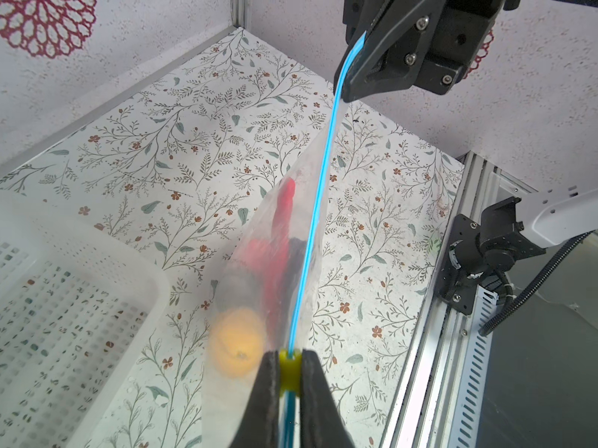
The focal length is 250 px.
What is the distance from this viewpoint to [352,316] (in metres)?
0.426

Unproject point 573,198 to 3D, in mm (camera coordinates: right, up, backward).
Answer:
(338, 30, -324)

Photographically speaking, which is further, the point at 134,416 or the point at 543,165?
the point at 543,165

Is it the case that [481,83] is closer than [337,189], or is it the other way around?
[337,189]

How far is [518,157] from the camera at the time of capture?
2.084ft

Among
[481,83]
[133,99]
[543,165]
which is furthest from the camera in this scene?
[543,165]

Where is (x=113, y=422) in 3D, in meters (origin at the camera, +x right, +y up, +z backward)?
(-0.230, -0.231, -0.304)

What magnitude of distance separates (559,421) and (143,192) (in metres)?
0.783

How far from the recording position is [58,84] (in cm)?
44.2

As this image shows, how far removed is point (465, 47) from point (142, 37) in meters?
0.644

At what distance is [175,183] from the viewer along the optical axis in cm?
45.7

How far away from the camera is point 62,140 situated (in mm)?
446

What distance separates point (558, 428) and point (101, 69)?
1.021 m

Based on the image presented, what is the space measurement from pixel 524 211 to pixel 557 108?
341mm

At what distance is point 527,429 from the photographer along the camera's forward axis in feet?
1.345

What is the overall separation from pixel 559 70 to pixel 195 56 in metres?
0.776

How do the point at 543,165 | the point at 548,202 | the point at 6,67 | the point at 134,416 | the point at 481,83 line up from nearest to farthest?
the point at 134,416
the point at 548,202
the point at 6,67
the point at 481,83
the point at 543,165

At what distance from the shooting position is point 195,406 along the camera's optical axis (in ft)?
1.077

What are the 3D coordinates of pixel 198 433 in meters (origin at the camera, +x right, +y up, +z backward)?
(-0.129, -0.251, -0.318)

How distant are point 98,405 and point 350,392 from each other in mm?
310

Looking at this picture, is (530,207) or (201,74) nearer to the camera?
(530,207)

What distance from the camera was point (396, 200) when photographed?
553 millimetres

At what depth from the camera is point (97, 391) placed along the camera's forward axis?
0.309 metres
